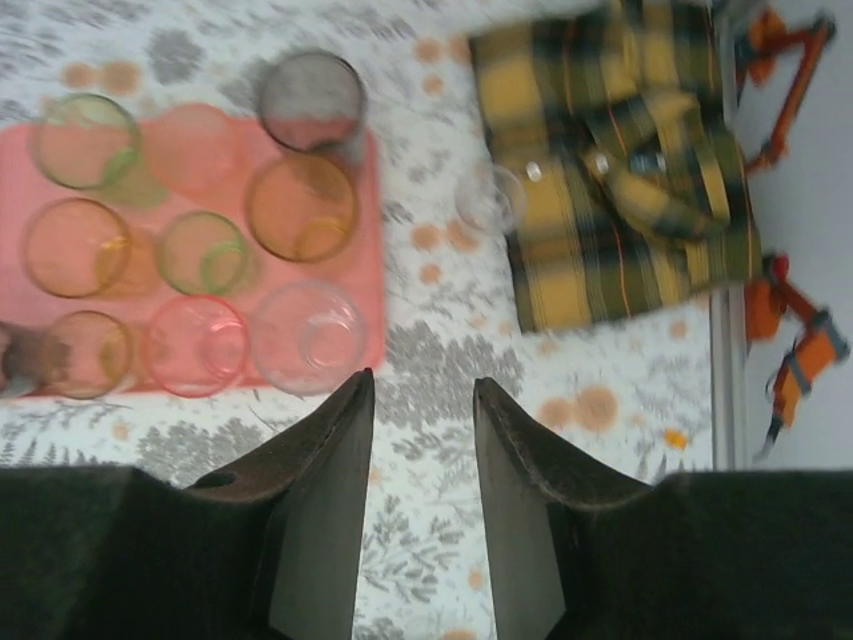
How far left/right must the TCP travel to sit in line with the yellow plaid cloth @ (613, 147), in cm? Right by 18.1 centimeters
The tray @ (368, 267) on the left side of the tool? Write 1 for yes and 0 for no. 1
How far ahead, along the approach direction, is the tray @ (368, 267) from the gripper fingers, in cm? 29.5 centimeters
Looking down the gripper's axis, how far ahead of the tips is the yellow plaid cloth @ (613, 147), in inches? 14.9 inches
